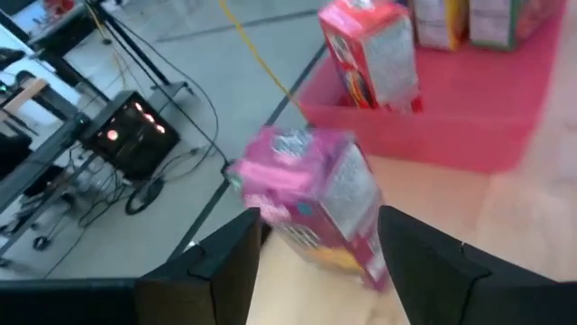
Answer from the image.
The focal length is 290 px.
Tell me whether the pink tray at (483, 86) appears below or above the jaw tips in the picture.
above
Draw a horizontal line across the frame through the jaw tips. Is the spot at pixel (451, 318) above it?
no
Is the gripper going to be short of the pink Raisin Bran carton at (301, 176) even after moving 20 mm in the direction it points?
yes
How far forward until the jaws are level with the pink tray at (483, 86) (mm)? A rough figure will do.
190
